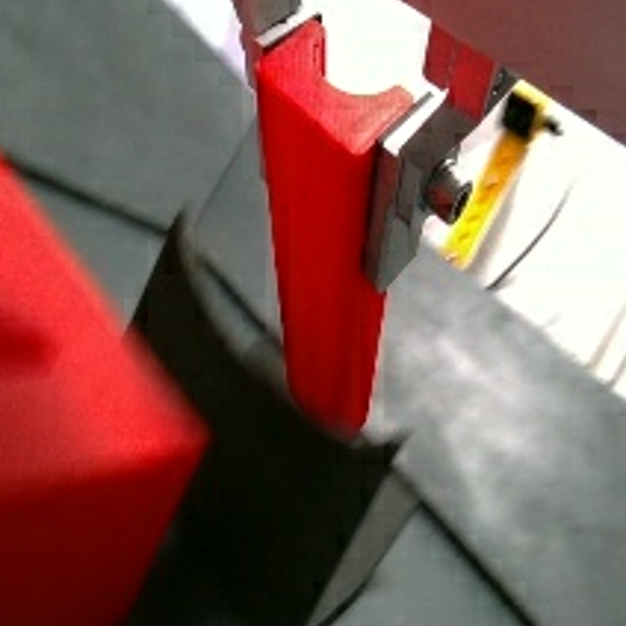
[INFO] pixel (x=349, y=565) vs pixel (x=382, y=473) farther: pixel (x=349, y=565)
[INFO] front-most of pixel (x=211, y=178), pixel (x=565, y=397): pixel (x=565, y=397)
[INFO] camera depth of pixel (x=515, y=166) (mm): 537
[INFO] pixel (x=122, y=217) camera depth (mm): 428
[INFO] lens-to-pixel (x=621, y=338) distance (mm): 478
